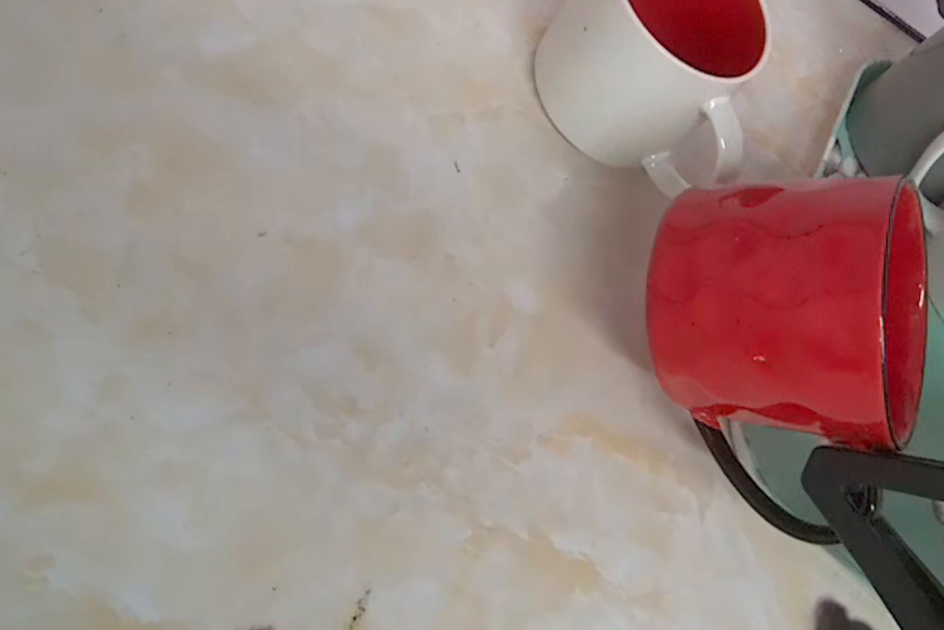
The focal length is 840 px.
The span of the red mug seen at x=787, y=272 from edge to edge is 10 centimetres.
